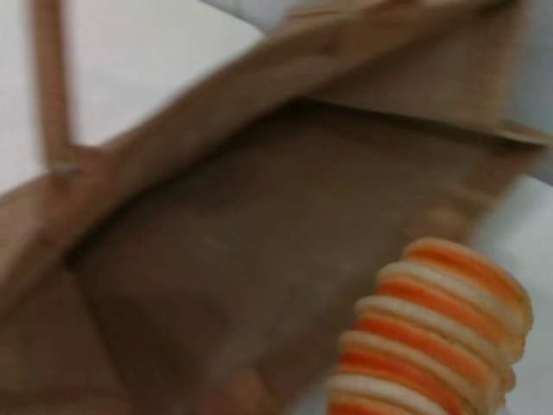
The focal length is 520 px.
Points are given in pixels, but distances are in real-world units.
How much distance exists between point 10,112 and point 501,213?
1.232 feet

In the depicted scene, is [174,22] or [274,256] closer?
[274,256]

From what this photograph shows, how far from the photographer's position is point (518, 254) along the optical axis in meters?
0.334

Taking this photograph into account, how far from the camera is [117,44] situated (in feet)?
1.532

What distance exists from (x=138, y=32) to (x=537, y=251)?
1.225ft

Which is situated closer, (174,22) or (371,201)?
(371,201)

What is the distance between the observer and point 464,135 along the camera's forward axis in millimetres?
386

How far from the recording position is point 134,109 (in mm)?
418

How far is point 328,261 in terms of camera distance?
325mm

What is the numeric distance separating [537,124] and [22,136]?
38.1cm

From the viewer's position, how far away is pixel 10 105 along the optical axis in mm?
422

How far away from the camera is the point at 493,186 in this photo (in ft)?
1.176

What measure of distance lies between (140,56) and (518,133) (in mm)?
312

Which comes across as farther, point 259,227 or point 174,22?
point 174,22

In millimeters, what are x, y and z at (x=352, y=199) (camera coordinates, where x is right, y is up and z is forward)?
(47, 6, 355)

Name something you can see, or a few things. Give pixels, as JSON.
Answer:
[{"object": "bread", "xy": [432, 332]}]

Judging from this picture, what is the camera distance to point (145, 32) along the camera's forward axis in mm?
476

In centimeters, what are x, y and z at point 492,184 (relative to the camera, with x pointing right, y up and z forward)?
(14.3, 1.6, 36.0)
